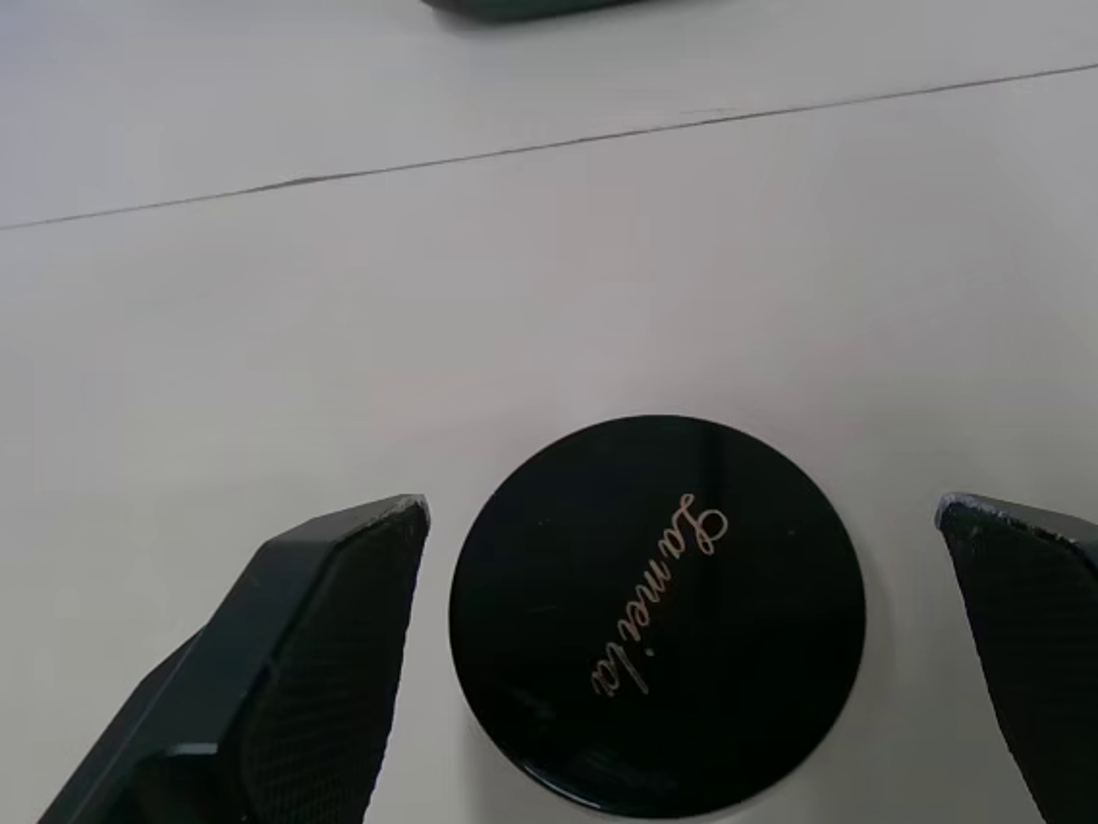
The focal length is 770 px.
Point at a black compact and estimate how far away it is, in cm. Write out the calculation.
Pixel: (658, 606)
Edges: (450, 617), (863, 617)
Span in pixels = 863 - 450 = 413 px
Physical span ≈ 5.0 cm
Depth = focal length * physical span / span in pixels = 770 * 5.0 / 413 = 9.3 cm
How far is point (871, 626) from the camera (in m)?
0.103
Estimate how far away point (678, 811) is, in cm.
8.6
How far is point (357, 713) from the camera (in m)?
0.074
